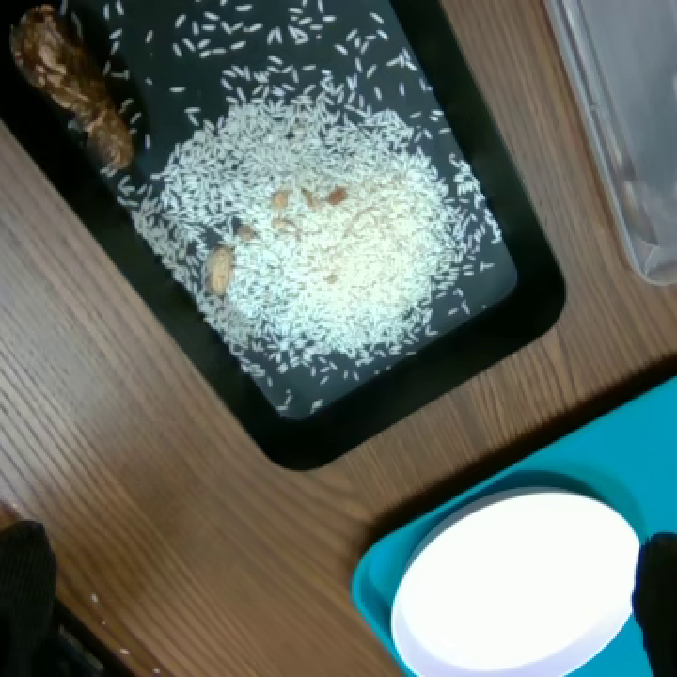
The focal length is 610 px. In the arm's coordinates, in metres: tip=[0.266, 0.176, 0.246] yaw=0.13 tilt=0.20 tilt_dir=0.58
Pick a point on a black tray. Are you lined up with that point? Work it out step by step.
Black tray: at (305, 442)
Going straight down, the gripper lands at: (265, 236)
Offset right in the picture ≈ 0.019 m
Offset up in the picture ≈ -0.123 m
Picture right, in the arm's axes = (cos(yaw), sin(yaw)) = (cos(0.13), sin(0.13)) = (0.992, 0.130)
Picture up, in the arm's axes = (-sin(yaw), cos(yaw)) = (-0.130, 0.992)
Move = offset right * picture right + offset up * picture up = 0.019 * (0.992, 0.130) + (-0.123) * (-0.130, 0.992) = (0.035, -0.120) m
Target = tip + move = (0.266, 0.176) + (0.035, -0.120) = (0.301, 0.056) m
Length of the move = sqrt(0.035^2 + (-0.120)^2) = 0.125 m
Lined up (within 0.02 m)? 0.125 >= 0.02, so no
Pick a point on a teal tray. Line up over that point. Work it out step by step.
Teal tray: at (670, 457)
Going straight down, the gripper lands at: (265, 236)
Offset right in the picture ≈ 0.279 m
Offset up in the picture ≈ -0.164 m
Picture right, in the arm's axes = (cos(yaw), sin(yaw)) = (cos(0.13), sin(0.13)) = (0.992, 0.130)
Picture up, in the arm's axes = (-sin(yaw), cos(yaw)) = (-0.130, 0.992)
Move = offset right * picture right + offset up * picture up = 0.279 * (0.992, 0.130) + (-0.164) * (-0.130, 0.992) = (0.298, -0.126) m
Target = tip + move = (0.266, 0.176) + (0.298, -0.126) = (0.564, 0.050) m
Length of the move = sqrt(0.298^2 + (-0.126)^2) = 0.324 m
Lined up before moving (within 0.02 m)? 0.324 >= 0.02, so no
